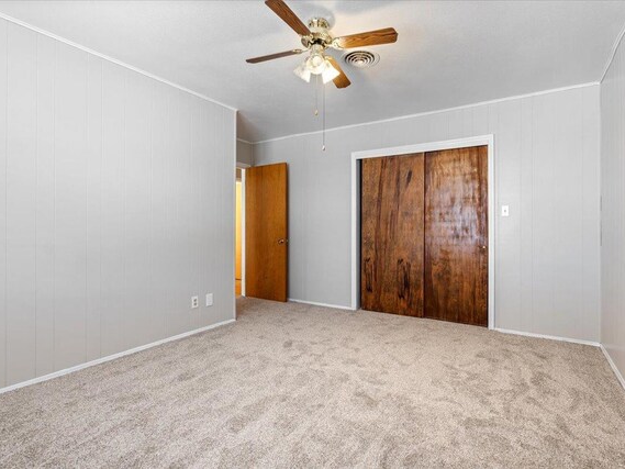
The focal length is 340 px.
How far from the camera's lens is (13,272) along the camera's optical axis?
234 cm

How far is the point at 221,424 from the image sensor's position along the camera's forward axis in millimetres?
1873

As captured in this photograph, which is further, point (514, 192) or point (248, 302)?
point (248, 302)

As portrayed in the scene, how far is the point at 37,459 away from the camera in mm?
1635

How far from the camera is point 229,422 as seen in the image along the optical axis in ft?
6.20

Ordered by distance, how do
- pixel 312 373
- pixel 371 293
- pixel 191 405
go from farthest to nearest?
pixel 371 293, pixel 312 373, pixel 191 405

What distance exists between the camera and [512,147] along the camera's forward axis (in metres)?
3.42

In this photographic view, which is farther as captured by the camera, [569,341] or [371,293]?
[371,293]

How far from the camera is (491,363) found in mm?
2624

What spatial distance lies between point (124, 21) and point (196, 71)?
2.45ft

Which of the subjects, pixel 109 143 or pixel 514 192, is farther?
pixel 514 192

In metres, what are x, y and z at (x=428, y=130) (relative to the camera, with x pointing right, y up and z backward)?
(1.36, 1.22, -3.91)

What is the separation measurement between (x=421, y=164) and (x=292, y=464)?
11.0 ft

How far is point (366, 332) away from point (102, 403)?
7.44 ft

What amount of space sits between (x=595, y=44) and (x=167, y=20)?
9.78 ft

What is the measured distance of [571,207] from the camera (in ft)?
10.2

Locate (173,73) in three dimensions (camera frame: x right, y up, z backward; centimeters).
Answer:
(-122, 142, -305)

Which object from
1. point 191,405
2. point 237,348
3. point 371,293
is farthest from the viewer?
point 371,293

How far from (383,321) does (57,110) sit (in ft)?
11.6

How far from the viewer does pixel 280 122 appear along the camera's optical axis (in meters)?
4.32

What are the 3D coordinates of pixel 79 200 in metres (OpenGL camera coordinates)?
(-1.76, 0.26, -2.66)

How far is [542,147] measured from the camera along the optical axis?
10.7ft

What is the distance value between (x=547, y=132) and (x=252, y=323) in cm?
363
